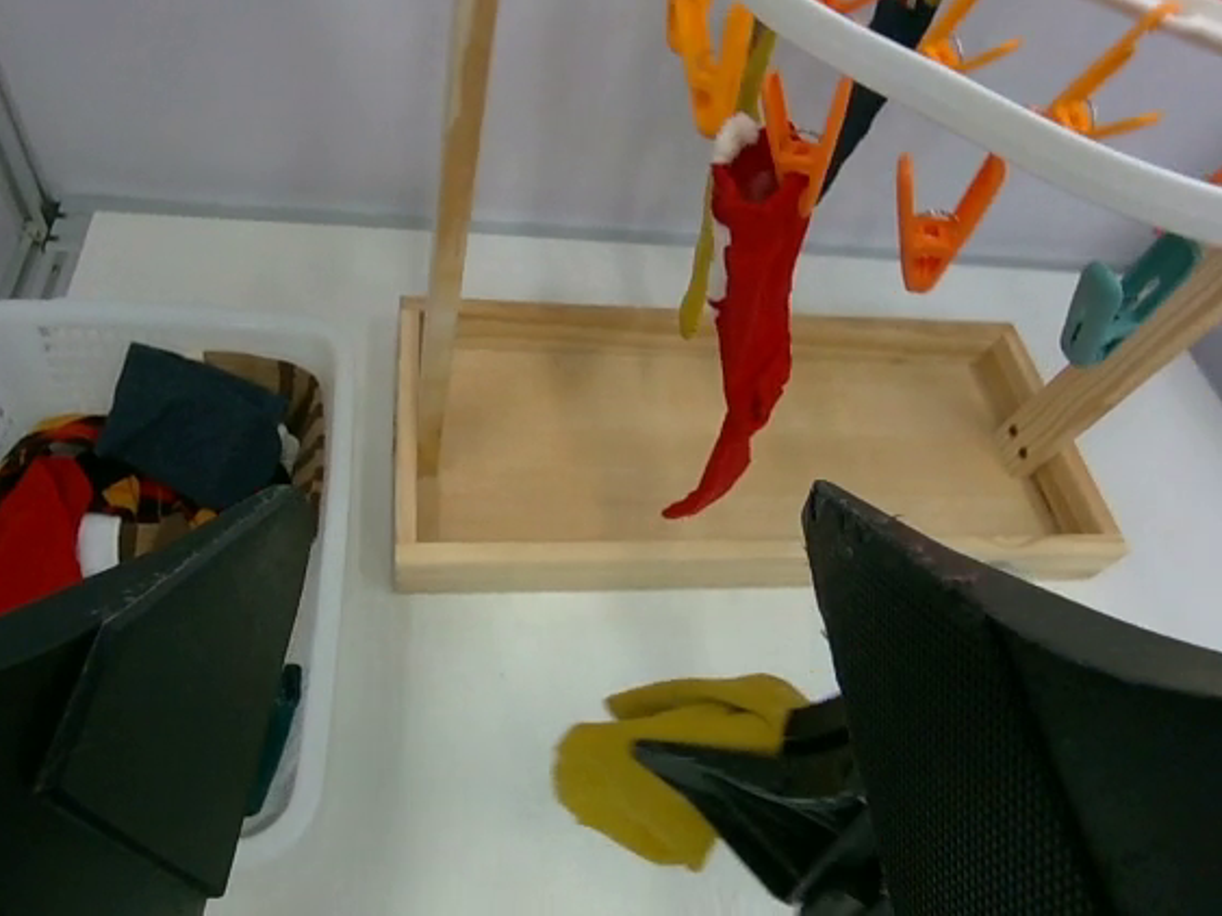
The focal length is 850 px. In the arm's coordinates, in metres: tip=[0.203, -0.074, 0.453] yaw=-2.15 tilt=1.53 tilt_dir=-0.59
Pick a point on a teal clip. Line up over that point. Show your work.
Teal clip: pixel (1112, 302)
Spot straight below the gripper: (432, 880)
Error right in the picture ≈ 0.192 m
Error up in the picture ≈ 0.115 m
Picture right, in the arm's axes = (cos(yaw), sin(yaw)) = (cos(-2.15), sin(-2.15)) = (-0.547, -0.837)
Picture up, in the arm's axes = (-sin(yaw), cos(yaw)) = (0.837, -0.547)
Move = error right × picture right + error up × picture up = 0.192 × (-0.547, -0.837) + 0.115 × (0.837, -0.547) = (-0.009, -0.224) m
Goal = tip + move = (0.203, -0.074) + (-0.009, -0.224) = (0.194, -0.298) m
Distance to move = √((-0.009)² + (-0.224)²) = 0.224 m
Lined up already (within 0.02 m)? 0.224 ≥ 0.02, so no
